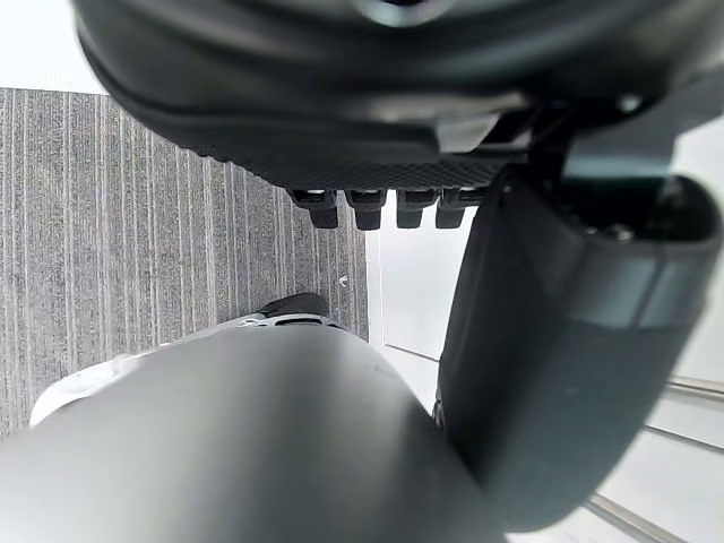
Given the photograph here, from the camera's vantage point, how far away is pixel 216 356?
119mm

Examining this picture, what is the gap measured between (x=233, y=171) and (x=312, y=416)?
0.606 metres

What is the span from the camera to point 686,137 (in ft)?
0.448

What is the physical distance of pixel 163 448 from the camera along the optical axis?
0.246 ft

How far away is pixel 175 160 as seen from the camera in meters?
0.562

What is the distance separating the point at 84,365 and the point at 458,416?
66.1cm

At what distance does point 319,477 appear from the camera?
64mm

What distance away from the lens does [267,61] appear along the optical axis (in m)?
0.043

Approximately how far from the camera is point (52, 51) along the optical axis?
487mm

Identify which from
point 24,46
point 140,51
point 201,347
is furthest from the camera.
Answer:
point 24,46

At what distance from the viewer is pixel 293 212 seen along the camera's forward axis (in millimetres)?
620

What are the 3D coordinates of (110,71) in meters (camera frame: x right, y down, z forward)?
(-0.039, -0.031, 0.048)

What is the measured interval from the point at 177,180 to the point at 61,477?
0.607 m

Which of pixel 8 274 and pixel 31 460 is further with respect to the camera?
pixel 8 274

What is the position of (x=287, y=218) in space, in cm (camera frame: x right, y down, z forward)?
(-16.9, -12.3, 61.6)

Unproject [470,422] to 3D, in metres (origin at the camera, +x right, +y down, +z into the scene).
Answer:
(0.017, 0.026, 0.064)

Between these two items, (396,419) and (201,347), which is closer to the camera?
(396,419)

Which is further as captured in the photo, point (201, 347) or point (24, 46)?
point (24, 46)

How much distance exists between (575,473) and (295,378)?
0.073 meters

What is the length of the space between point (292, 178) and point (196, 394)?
0.068 m

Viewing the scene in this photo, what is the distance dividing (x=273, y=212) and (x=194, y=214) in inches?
5.05

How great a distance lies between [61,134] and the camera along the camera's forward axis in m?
0.513

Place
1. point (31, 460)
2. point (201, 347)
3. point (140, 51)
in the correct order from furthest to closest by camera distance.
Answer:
1. point (201, 347)
2. point (31, 460)
3. point (140, 51)
